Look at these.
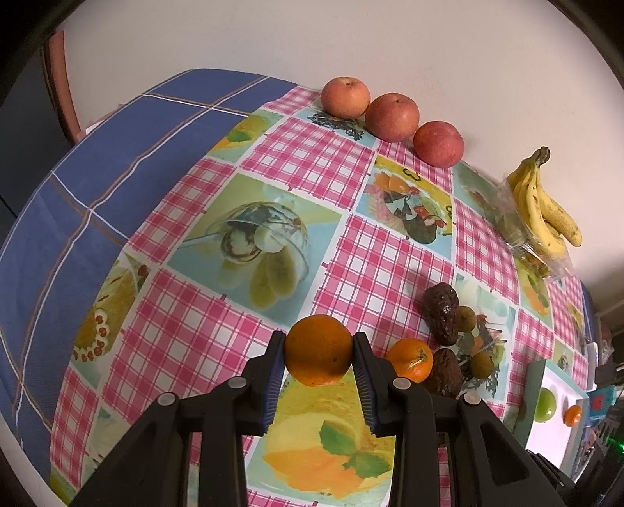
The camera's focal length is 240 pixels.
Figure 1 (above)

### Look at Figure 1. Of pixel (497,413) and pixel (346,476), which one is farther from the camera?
pixel (497,413)

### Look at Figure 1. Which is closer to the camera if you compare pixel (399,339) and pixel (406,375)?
pixel (406,375)

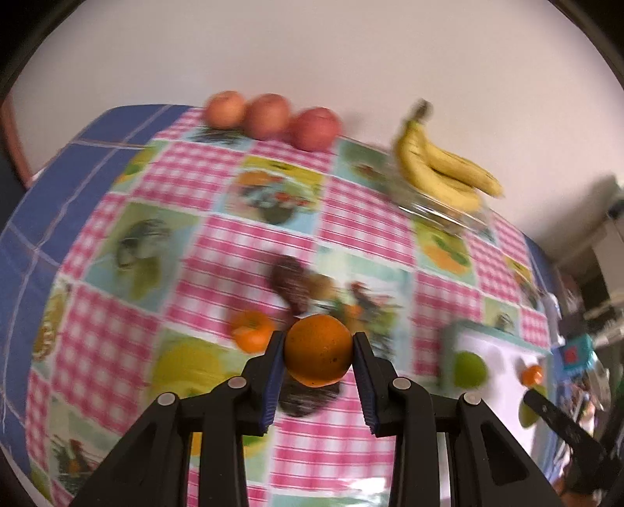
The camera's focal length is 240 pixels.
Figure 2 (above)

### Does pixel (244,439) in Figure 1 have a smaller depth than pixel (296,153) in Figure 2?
Yes

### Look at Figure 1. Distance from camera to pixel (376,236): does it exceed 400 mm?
No

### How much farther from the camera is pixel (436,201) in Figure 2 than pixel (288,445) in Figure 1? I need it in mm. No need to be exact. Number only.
140

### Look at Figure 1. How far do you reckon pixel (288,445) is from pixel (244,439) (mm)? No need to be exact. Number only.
31

